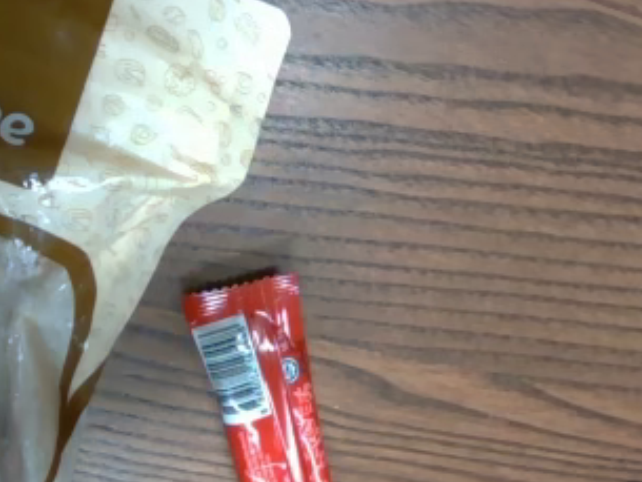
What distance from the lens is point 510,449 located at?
0.248m

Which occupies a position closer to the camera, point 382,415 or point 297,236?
point 297,236

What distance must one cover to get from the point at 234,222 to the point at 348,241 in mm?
36

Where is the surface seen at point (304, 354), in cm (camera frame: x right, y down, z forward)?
(-0.6, 3.4, 20.6)

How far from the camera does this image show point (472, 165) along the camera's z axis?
0.719 ft

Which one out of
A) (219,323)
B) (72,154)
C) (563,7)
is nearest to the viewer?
(72,154)

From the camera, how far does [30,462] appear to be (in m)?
0.172

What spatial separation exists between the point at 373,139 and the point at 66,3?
0.094 metres

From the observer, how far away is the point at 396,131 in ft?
0.685

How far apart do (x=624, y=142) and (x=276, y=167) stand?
117 millimetres

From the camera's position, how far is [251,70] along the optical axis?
17.4cm

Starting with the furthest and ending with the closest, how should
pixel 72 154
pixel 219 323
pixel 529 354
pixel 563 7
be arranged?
1. pixel 529 354
2. pixel 563 7
3. pixel 219 323
4. pixel 72 154

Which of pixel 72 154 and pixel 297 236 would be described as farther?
pixel 297 236

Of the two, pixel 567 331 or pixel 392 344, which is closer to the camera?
pixel 392 344

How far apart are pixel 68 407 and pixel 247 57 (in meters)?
0.108

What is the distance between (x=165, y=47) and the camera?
0.164 metres

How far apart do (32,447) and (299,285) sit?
0.089 meters

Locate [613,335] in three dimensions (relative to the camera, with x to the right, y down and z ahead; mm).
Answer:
(102, 34, 252)

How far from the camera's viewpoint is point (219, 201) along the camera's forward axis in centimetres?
19.5

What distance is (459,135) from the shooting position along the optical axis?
0.708 feet

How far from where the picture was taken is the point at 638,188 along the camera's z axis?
241mm

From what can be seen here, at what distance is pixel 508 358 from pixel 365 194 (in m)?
0.080

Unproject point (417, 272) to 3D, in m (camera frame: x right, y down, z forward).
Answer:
(0.030, 0.010, 0.221)
